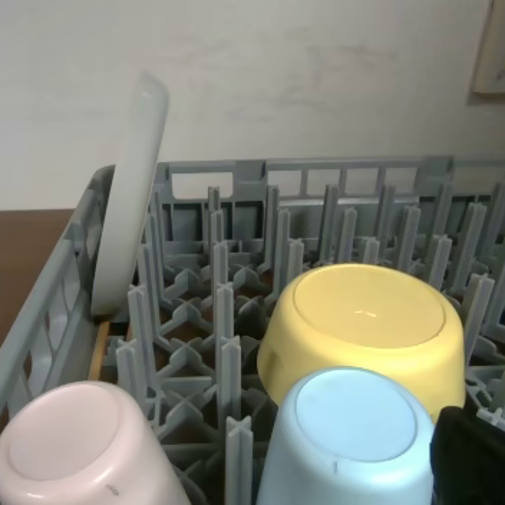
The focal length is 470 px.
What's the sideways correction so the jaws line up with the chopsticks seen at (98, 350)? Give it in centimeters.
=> 8.2 centimeters to the left.
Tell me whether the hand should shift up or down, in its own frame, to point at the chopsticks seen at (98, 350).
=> Down.
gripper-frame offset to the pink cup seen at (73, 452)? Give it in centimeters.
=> 4.8 centimeters to the left, 6.1 centimeters down, 5.0 centimeters forward.
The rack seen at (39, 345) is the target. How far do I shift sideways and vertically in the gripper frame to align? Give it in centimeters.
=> 9.2 centimeters to the left, 7.8 centimeters down.
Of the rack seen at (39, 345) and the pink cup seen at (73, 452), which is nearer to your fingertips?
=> The pink cup.
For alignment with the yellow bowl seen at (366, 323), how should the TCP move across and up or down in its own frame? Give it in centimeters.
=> 8.3 centimeters to the right, 6.2 centimeters down.
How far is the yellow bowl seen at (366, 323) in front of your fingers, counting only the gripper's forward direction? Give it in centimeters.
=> Roughly 13.6 centimeters.
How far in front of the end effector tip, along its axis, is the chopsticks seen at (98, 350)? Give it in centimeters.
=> Roughly 21.2 centimeters.
